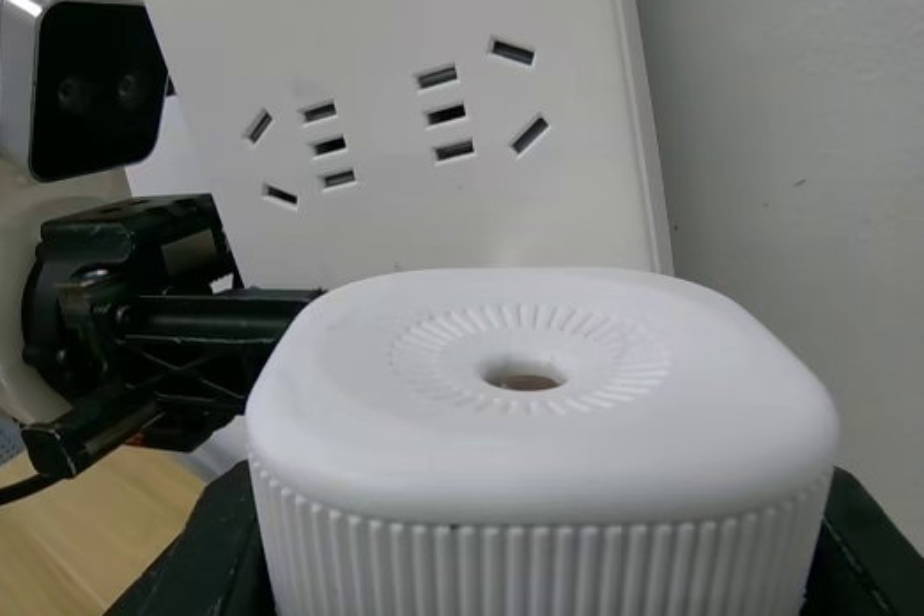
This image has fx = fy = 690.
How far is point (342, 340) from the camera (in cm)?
7.8
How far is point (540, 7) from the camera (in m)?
0.106
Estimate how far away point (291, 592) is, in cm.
6.5
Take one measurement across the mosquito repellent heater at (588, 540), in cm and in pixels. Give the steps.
True size ≈ 5.2 cm
Edges: (262, 540), (815, 540)
Size in the image = 815 - 262 = 553 px
